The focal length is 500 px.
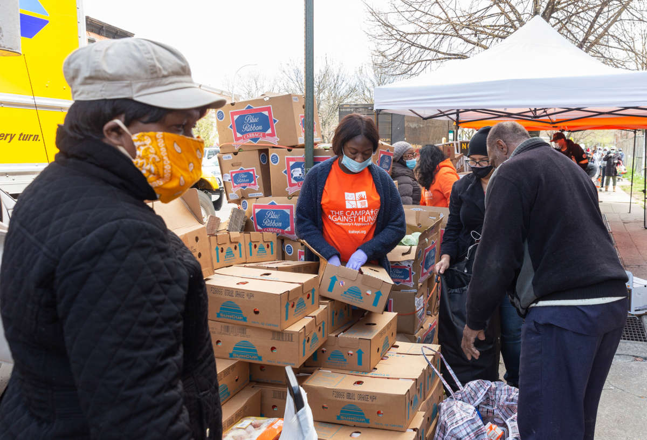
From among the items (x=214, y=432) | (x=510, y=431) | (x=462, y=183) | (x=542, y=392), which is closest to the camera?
(x=214, y=432)

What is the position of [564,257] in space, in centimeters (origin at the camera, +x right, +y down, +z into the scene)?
(105, 16, 216)

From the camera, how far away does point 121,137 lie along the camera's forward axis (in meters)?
1.08

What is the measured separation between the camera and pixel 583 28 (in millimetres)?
12867

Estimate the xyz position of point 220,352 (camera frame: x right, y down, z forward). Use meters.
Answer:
(-0.56, 0.72, 2.70)

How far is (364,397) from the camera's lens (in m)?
2.57

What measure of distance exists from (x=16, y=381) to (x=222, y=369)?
1509mm

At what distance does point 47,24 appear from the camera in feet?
15.0

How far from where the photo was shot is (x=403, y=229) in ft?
10.8

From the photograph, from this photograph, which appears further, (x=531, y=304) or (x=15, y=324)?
(x=531, y=304)

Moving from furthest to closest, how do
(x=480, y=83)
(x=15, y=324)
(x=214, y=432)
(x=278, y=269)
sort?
(x=480, y=83), (x=278, y=269), (x=214, y=432), (x=15, y=324)

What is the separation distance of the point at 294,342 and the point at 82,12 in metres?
4.25

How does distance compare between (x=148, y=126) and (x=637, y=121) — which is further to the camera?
(x=637, y=121)

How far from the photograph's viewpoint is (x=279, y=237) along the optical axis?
4.21 m

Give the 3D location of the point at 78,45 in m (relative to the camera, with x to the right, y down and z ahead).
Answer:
(-2.42, -1.73, 4.90)

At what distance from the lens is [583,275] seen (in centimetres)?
213

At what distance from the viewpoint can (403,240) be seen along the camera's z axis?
407 cm

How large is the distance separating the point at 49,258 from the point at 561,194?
2.00 m

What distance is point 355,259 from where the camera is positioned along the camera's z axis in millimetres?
3096

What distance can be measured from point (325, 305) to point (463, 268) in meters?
1.39

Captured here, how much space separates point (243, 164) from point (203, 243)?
189cm

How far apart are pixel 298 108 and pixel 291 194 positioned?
729mm

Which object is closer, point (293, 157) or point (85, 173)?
point (85, 173)
